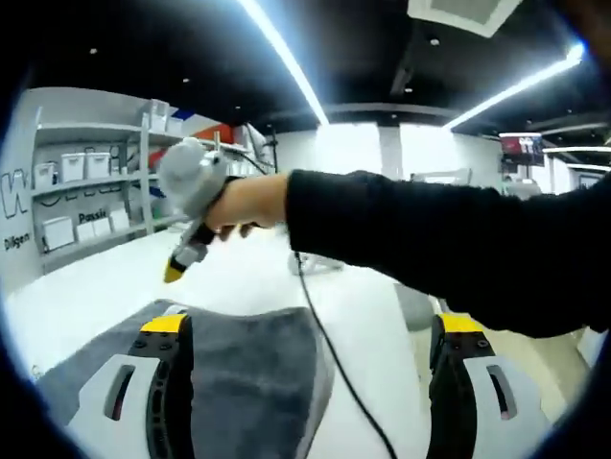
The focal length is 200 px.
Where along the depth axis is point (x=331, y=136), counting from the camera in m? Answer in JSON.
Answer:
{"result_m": 5.26}
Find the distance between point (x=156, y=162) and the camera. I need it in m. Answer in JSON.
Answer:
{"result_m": 2.23}
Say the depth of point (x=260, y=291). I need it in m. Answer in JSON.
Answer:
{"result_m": 0.38}
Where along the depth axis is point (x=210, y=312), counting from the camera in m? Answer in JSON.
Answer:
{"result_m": 0.29}
